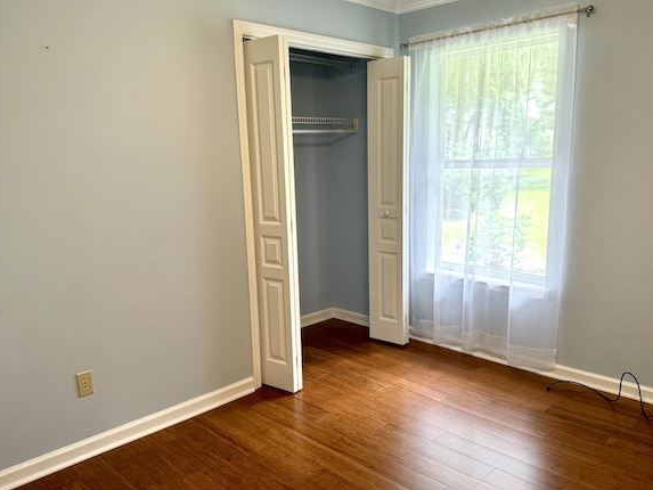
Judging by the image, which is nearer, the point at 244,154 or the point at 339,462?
the point at 339,462

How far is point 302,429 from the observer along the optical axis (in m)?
2.86

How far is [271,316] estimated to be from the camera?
3.30 metres

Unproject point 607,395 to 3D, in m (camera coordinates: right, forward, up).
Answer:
(1.72, 3.13, -0.92)

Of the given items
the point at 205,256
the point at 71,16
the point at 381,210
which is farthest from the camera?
the point at 381,210

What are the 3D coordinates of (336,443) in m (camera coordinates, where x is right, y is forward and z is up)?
(0.05, 2.70, -1.04)

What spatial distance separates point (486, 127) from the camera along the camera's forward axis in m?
3.48

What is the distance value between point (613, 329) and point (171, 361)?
2.64 m

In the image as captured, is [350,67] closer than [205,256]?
No

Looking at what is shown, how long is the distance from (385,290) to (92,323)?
7.18 feet

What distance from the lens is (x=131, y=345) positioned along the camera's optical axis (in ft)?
9.10

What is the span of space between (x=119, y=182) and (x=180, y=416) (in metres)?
1.37

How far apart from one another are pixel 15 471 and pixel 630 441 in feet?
9.92

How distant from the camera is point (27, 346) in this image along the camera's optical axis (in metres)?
2.41

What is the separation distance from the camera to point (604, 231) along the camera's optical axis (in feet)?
10.1

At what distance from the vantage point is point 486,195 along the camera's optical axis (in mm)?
3532

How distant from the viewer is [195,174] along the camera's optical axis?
2.95m

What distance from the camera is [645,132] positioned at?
2.87m

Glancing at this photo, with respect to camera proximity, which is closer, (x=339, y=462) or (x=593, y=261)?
(x=339, y=462)

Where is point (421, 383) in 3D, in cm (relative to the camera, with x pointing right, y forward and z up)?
(62, 338, -91)

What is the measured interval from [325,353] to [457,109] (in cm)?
202

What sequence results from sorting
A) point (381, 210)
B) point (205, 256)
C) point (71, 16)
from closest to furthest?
1. point (71, 16)
2. point (205, 256)
3. point (381, 210)

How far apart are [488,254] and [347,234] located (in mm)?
1425
